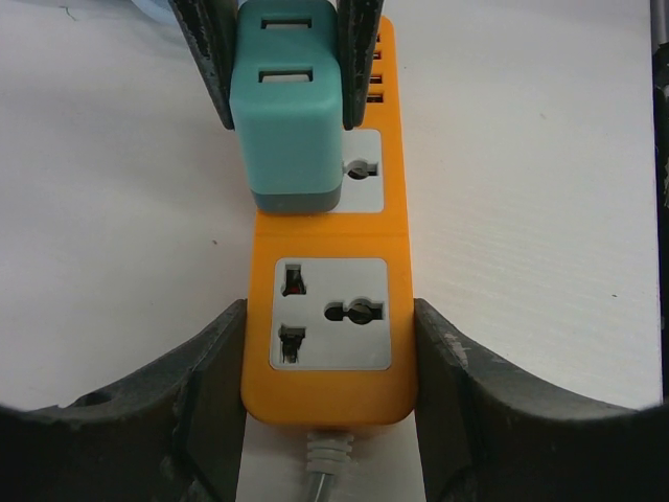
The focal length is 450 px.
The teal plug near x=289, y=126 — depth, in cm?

I'd estimate 10.4cm.

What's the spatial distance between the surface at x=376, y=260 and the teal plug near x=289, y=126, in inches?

Approximately 1.9in.

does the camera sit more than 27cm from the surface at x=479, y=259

No.

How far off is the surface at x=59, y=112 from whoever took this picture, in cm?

Depth: 21.2cm.

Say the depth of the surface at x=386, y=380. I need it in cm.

Roughly 12.0cm from the viewpoint.

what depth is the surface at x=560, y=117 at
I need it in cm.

I'd say 21.3cm.

